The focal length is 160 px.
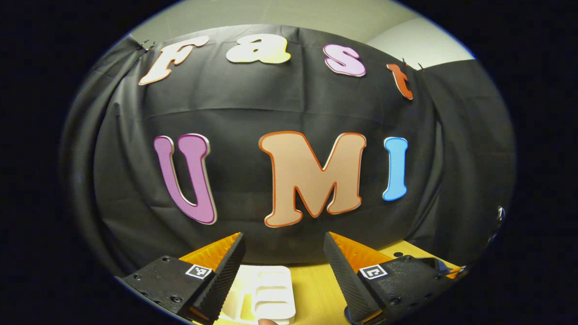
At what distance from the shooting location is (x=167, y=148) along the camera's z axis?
38.7 cm

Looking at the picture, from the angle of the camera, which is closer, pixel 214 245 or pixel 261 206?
pixel 214 245

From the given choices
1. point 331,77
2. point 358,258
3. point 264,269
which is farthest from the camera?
point 331,77

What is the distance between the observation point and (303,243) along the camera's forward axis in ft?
1.544

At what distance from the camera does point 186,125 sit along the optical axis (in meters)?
0.394

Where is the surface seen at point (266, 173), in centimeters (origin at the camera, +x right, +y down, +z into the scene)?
(-6.3, 3.4, 43.0)

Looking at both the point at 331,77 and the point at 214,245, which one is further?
the point at 331,77

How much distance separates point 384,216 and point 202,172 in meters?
0.669

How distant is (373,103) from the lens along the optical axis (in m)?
0.481

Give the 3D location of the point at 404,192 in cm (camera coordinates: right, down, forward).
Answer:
(51.0, 14.7, 52.5)

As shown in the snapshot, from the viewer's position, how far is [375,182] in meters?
0.494

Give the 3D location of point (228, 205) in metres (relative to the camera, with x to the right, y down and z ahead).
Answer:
(-0.184, 0.148, 0.427)

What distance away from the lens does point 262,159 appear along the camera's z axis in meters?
0.426

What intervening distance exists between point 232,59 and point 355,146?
1.830ft

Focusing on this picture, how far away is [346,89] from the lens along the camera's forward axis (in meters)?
0.464

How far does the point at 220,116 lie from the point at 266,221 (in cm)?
38.9

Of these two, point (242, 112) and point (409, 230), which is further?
point (409, 230)

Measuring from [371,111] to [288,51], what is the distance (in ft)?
1.330

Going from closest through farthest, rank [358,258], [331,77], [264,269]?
1. [358,258]
2. [264,269]
3. [331,77]

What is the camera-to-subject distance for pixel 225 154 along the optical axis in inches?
16.25

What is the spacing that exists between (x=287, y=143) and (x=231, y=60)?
1.363 feet

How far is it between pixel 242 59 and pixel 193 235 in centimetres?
74.8

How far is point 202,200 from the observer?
0.350 meters
